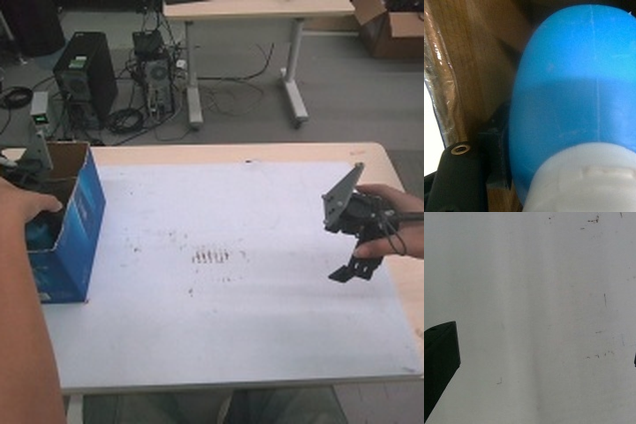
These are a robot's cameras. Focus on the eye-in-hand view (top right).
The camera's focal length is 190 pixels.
- Which of these two is further from the camera: the spot at pixel x=479, y=28, the spot at pixel x=439, y=145?
- the spot at pixel x=439, y=145
- What is the depth value of the spot at pixel x=479, y=83?
- 8.6 cm
- which of the spot at pixel x=428, y=160 and the spot at pixel x=485, y=45 does the camera see from farther away
- the spot at pixel x=428, y=160
- Looking at this photo, what's the depth of the spot at pixel x=478, y=43?
- 8.4 cm
- distance from camera to the spot at pixel x=466, y=23?
- 7.5 cm
- How far from the spot at pixel x=428, y=160 is the spot at pixel x=485, y=45?
- 29.3 cm
- Distance of the spot at pixel x=439, y=145 relative to the spot at pixel x=479, y=83?
- 26.1 cm
